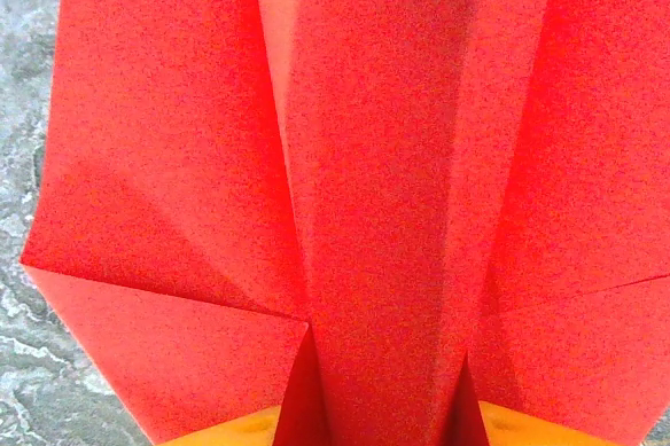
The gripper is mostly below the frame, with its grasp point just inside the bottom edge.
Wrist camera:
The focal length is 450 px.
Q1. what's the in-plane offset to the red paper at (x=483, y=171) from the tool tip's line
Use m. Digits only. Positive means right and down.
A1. [+0.018, -0.051]

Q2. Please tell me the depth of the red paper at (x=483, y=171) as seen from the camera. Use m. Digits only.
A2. 0.078

